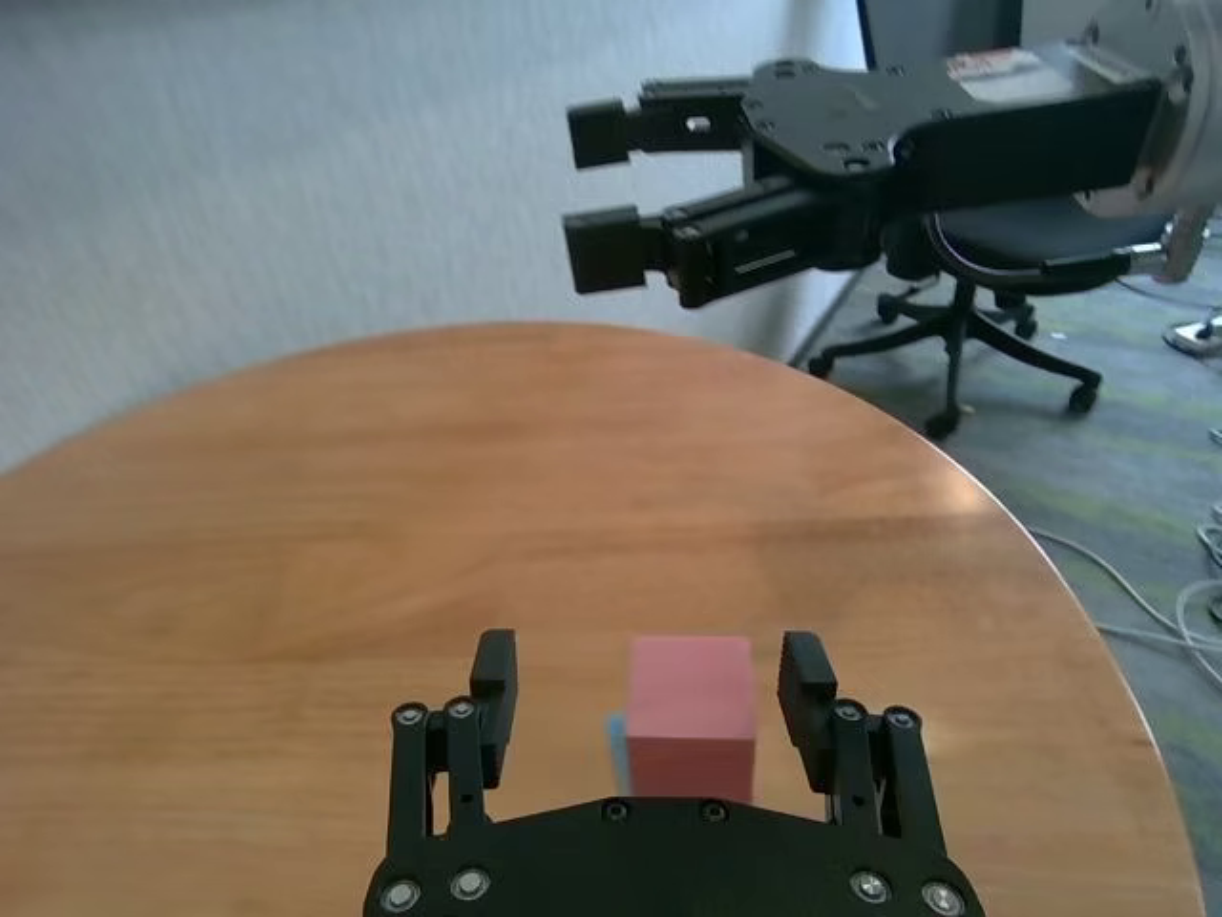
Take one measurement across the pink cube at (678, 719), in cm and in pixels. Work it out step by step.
Actual size ≈ 3.0 cm
Edge pixels: (625, 719), (755, 719)
Apparent size = 755 - 625 = 130 px
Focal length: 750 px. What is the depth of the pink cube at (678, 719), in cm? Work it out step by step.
Distance = focal length × actual size / apparent size = 750 × 3.0 / 130 = 17.3 cm
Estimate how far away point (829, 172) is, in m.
0.167
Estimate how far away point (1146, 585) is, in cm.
127.1
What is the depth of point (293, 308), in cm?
59.8
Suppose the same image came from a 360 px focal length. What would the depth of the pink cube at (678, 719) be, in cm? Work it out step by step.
Distance = focal length × actual size / apparent size = 360 × 3.0 / 130 = 8.3 cm
